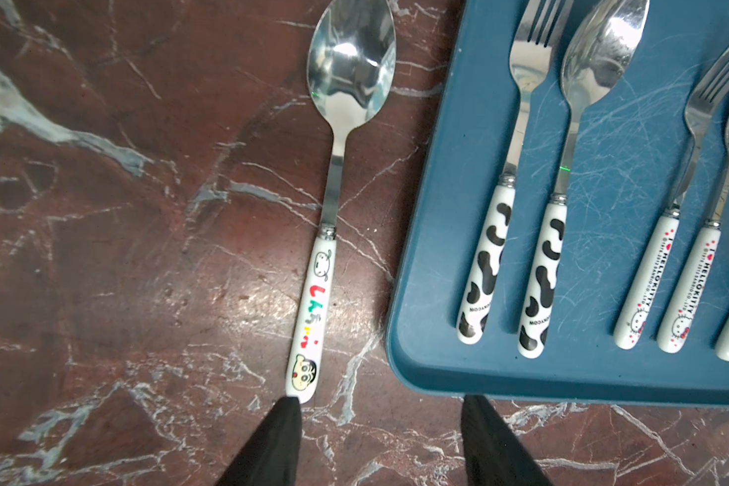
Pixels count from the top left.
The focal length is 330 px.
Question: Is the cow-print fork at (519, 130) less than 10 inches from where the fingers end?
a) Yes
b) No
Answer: a)

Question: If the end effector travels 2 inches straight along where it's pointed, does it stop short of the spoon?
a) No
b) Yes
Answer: b)

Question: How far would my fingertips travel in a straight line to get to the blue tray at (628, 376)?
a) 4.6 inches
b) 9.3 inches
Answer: b)

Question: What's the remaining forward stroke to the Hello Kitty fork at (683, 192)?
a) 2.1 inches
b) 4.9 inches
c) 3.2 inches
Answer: b)

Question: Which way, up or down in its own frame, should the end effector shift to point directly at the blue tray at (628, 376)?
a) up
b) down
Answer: b)

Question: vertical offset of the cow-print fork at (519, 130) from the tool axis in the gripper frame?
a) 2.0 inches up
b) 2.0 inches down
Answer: a)

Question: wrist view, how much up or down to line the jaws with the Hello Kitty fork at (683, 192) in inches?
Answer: 0.4 inches up

